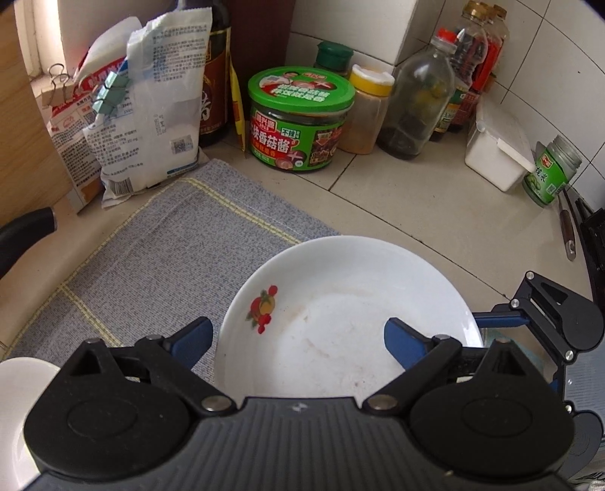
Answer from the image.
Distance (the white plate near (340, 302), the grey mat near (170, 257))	13 centimetres
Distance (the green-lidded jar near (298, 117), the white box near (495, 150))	29 centimetres
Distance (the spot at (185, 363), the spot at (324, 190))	21 centimetres
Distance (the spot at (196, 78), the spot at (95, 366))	22 centimetres
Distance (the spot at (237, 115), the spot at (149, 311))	18 centimetres
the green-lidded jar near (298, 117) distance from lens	22 centimetres
